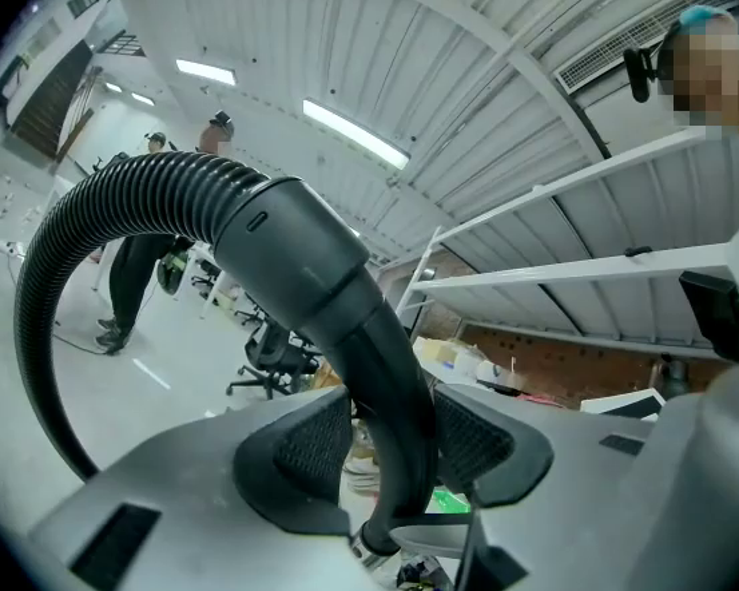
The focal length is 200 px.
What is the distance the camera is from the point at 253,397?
1.499m

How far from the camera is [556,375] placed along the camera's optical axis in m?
0.770

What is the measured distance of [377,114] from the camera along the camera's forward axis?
1.663 metres

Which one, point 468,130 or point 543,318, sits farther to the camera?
point 468,130

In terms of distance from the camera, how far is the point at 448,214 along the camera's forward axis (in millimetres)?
2668

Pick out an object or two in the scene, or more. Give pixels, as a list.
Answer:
- hose (64, 256)
- tube (357, 321)

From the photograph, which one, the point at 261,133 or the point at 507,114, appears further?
the point at 261,133

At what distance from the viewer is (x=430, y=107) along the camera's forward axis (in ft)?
4.389

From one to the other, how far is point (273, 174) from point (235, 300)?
9.395 ft

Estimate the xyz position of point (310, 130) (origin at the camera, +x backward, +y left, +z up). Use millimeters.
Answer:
(-2193, 828, 2171)

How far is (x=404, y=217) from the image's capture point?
135.62 inches

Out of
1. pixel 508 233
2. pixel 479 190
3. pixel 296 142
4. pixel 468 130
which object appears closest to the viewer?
pixel 508 233

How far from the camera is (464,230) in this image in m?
1.155

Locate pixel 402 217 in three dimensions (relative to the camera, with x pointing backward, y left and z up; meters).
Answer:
(-3.473, -0.592, 1.421)

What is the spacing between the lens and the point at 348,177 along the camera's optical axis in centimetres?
308.2

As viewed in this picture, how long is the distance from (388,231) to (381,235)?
0.266m

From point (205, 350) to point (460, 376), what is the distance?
2.210 meters

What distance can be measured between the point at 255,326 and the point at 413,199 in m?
3.194
